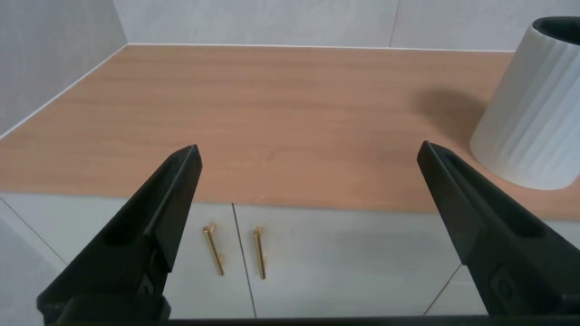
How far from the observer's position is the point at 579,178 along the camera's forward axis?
0.447m

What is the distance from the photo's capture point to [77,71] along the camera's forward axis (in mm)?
700

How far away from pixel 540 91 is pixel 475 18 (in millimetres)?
550

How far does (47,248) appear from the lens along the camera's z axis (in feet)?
2.007

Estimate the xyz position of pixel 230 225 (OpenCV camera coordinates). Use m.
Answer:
(-0.095, 0.095, 0.488)

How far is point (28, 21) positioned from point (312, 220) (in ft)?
2.183

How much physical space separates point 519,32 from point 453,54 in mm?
171

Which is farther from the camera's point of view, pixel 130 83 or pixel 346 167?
pixel 130 83

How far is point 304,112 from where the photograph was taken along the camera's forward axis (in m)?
0.587

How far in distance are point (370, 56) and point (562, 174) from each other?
1.793ft

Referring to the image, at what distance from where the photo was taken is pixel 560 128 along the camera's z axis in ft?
1.212

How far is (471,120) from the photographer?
0.568 m

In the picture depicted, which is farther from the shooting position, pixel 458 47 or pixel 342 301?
pixel 458 47

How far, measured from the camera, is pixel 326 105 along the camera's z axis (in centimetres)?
61.0

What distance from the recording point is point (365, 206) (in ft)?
1.347

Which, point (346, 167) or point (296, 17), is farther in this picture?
point (296, 17)

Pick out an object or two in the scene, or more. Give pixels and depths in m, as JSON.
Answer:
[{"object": "holder", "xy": [535, 109], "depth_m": 0.378}]

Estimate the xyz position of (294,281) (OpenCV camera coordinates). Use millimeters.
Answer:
(12, 241, 626)
